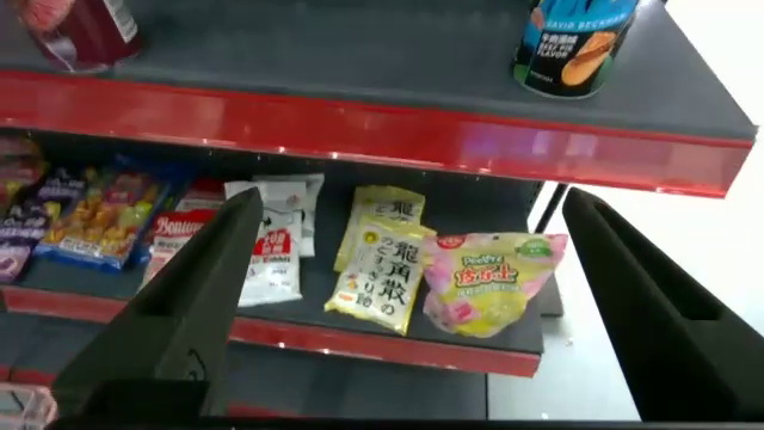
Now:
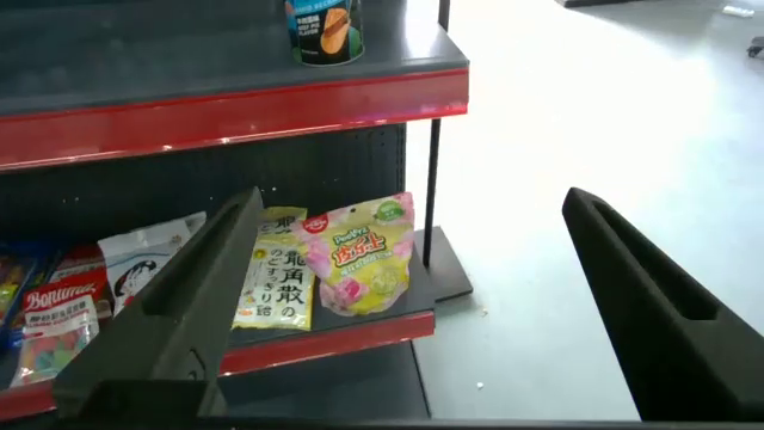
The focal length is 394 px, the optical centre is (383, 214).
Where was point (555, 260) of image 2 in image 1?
hidden
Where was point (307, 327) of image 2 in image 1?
[403, 331]
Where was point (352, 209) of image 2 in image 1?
[495, 237]
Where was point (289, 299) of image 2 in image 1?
[391, 296]
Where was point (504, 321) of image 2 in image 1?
[590, 361]
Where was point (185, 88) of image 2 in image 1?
[385, 96]
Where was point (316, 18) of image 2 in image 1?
[573, 40]
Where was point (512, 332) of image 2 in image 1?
[597, 376]
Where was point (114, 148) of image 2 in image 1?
[290, 145]
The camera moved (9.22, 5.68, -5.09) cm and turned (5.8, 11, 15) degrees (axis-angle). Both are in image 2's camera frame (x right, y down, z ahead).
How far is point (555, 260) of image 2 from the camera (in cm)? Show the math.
Same point in image 1: hidden, so can't triangulate
Depth ≈ 134.7 cm
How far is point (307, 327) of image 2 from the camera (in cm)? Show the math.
Same point in image 1: (403, 331)
Lens distortion: small
Corrected for the turn = (403, 331) rotated by (-5.8, -11, -15) degrees = (363, 376)
Parallax in x = 363 − 307 = 56 px
Pixels from centre = 363 − 383 = -20 px
Depth = (focal length × move right − pixels from centre × move ahead) / parallax = (394 × 9.22 − (-20) × (-5.09)) / 56 = (3632.68 − 101.8) / 56 = 3530.88 / 56 = 63.1 cm
